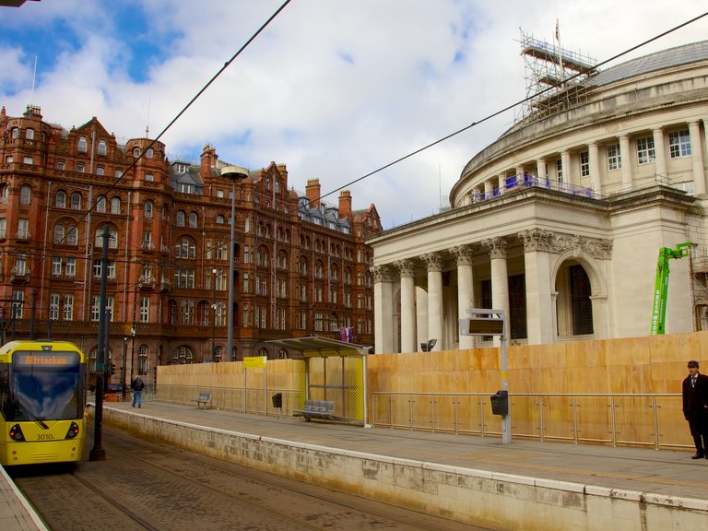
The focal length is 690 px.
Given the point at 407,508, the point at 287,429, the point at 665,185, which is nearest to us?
the point at 407,508

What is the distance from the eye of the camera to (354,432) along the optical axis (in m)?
20.6

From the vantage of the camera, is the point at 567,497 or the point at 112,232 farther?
the point at 112,232

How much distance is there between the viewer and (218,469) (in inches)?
702

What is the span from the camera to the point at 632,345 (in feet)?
51.9

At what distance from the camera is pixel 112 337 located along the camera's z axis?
69.8 metres

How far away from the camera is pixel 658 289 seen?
34.2m

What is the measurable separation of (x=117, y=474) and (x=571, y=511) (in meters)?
12.1

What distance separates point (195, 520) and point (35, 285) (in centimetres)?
6203

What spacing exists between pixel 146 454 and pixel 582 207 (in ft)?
86.9

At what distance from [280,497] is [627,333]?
2860cm

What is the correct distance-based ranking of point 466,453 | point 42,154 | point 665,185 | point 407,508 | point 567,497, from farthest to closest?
point 42,154
point 665,185
point 466,453
point 407,508
point 567,497

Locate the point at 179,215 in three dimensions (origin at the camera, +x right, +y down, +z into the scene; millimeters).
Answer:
(-18915, -5462, 76813)

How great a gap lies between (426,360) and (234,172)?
733 inches

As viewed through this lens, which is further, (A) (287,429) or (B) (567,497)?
(A) (287,429)

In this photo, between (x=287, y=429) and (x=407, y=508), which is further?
(x=287, y=429)

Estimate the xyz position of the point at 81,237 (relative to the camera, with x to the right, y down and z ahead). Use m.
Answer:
(-26.78, -2.77, 70.32)

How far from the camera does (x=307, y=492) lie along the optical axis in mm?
14062

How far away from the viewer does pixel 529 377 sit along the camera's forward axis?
18243 millimetres

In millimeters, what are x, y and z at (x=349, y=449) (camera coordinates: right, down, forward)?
(-83, 4045, 15282)

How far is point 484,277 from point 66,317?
4312 centimetres

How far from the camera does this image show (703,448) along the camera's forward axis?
41.8 feet

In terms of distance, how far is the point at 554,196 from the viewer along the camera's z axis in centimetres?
3609
